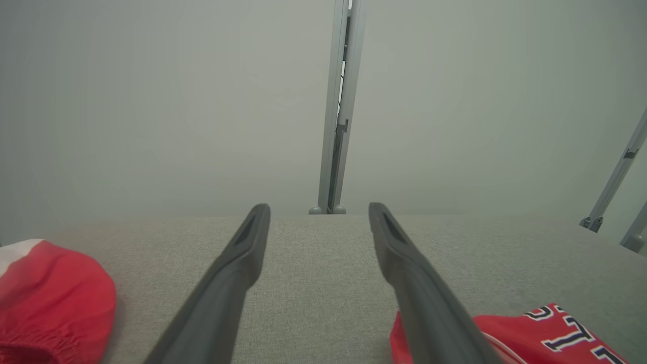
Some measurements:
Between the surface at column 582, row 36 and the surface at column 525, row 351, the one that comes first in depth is the surface at column 525, row 351.
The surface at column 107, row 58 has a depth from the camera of 521 millimetres.
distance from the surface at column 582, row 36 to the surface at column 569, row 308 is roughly 805 millimetres
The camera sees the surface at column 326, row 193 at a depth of 740 millimetres.
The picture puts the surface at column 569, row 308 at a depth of 276 millimetres.
